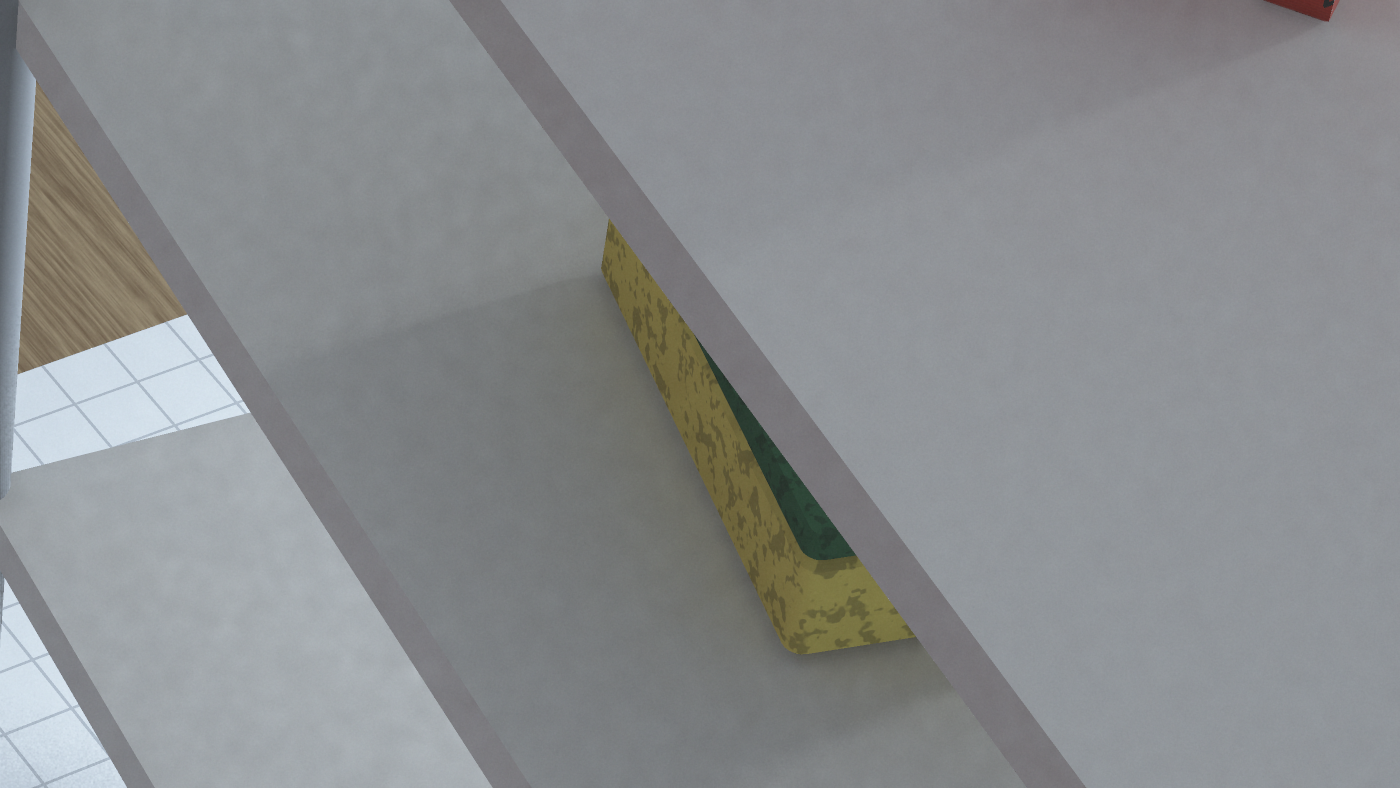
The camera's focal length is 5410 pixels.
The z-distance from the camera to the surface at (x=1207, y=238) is 82.6 centimeters.
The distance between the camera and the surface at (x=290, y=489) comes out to 115.1 centimeters.
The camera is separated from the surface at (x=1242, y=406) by 79.8 centimeters.
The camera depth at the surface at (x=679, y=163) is 82.2 centimeters.
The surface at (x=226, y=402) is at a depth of 158.6 centimeters.
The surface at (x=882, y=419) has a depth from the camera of 78.5 centimeters.
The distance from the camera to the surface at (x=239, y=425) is 116.4 centimeters.
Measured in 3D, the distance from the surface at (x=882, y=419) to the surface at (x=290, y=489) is 38.4 centimeters.
